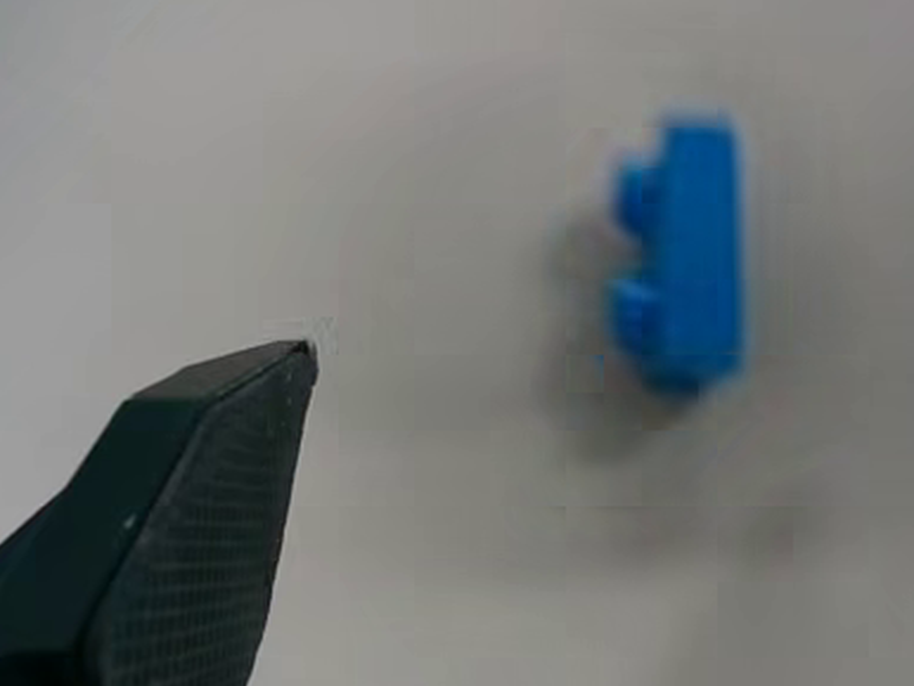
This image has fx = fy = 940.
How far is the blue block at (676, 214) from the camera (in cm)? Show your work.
Physical size ~ 3.7 cm
Edges: (676, 117), (676, 393)
Size in pixels = 393 - 117 = 276 px
Distance from the camera = focal length * physical size / size in pixels = 940 * 3.7 / 276 = 12.6 cm
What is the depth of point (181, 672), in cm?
6.7
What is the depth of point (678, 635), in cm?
11.5
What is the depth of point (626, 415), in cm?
12.5
